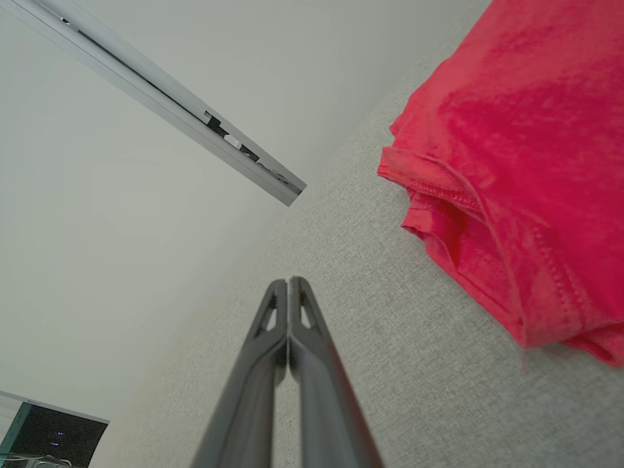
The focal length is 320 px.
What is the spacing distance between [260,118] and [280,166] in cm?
10.1

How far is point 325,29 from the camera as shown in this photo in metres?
0.60

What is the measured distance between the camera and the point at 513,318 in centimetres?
14.4

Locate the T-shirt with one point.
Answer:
[551,162]

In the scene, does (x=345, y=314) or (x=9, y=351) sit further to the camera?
(x=9, y=351)

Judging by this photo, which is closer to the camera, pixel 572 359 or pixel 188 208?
pixel 572 359

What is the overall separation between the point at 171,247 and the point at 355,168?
21.20 inches

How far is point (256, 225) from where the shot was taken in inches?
29.11

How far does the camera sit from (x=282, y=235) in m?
0.39

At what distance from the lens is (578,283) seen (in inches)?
4.80

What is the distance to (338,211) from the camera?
308 millimetres

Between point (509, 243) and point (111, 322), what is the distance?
89.6 cm

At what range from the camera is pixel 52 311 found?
2.344ft

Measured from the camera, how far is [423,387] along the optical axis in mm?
154

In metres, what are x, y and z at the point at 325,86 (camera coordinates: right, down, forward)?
(0.025, -0.280, 0.639)

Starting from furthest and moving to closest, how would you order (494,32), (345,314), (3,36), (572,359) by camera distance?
(3,36) > (345,314) > (494,32) > (572,359)

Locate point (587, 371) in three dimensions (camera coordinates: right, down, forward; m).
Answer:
(0.100, 0.050, 0.117)

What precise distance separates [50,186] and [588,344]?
80.7 cm
